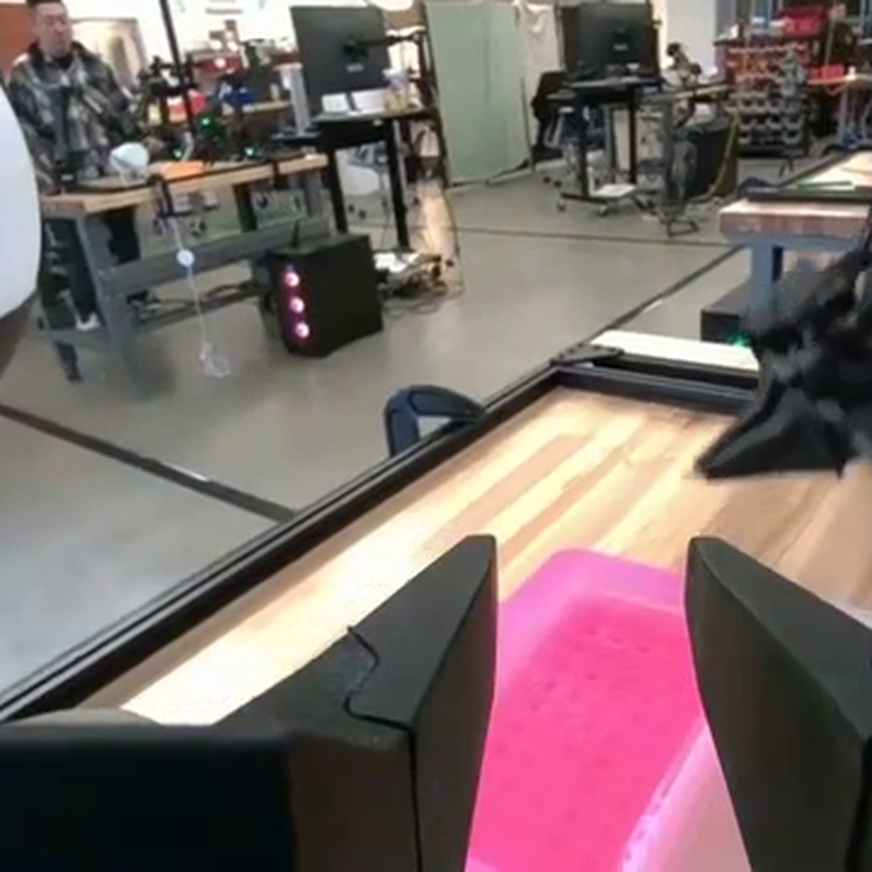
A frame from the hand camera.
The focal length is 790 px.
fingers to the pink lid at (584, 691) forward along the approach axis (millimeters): 266
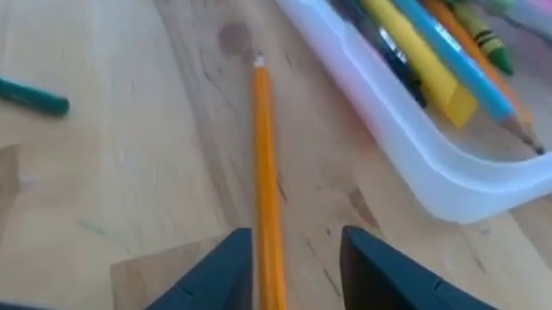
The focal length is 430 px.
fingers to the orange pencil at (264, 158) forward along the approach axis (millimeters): 53
